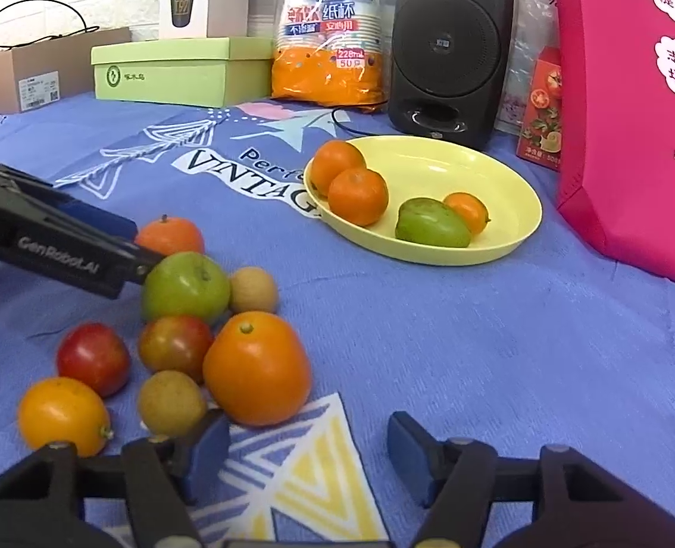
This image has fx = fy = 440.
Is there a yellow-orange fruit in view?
yes
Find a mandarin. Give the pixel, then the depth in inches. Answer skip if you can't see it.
[169, 235], 8.8 in
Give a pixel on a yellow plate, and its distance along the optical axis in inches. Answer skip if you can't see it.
[522, 218], 12.2 in
